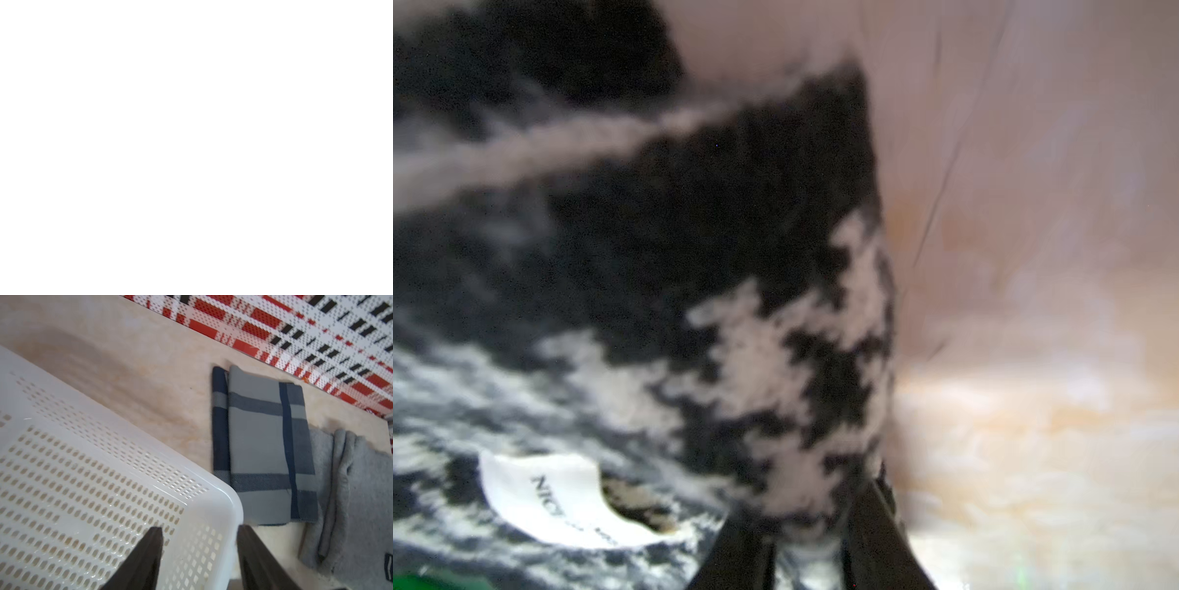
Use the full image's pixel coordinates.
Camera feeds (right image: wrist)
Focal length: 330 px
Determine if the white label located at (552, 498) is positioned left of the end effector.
Yes.
